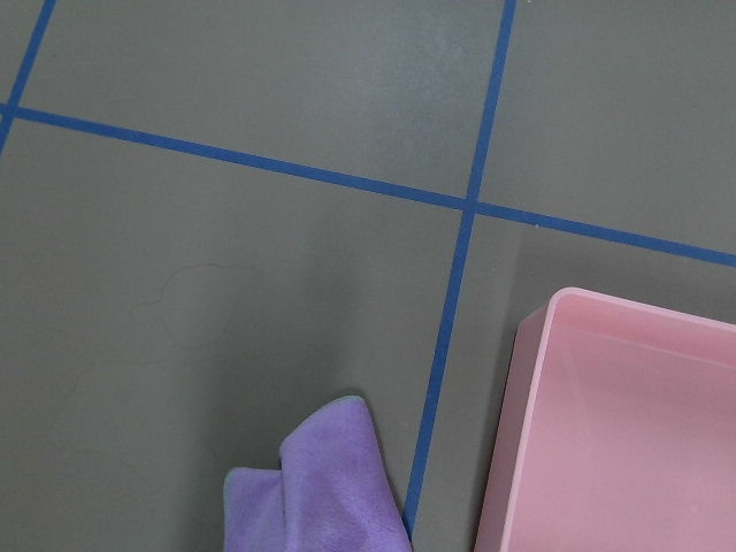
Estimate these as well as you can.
Pixel (x=190, y=36) is at a depth of 18.2 inches.
From the viewpoint of this photo, pixel (x=520, y=148) is 17.5 inches away.
Measured from the camera, pixel (x=399, y=278) is 16.8 inches away.
The Euclidean distance from pixel (x=190, y=36) to pixel (x=286, y=361) measures 11.6 inches.
From pixel (x=221, y=99) to pixel (x=510, y=285) it is 11.3 inches.
Pixel (x=221, y=99) appears at a camera distance of 17.9 inches.
